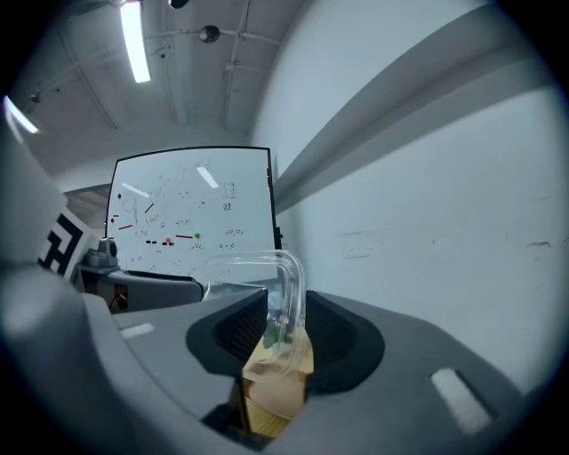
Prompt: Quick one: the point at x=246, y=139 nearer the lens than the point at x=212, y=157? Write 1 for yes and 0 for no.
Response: 0

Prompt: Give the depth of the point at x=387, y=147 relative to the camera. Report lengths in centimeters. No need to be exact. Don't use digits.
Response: thirty-six centimetres

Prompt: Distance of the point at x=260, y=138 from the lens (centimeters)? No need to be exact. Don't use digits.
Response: one hundred thirty-seven centimetres

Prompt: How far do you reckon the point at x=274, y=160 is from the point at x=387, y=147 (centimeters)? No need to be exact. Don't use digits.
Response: seventy-five centimetres

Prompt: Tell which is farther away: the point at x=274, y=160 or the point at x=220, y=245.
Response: the point at x=274, y=160

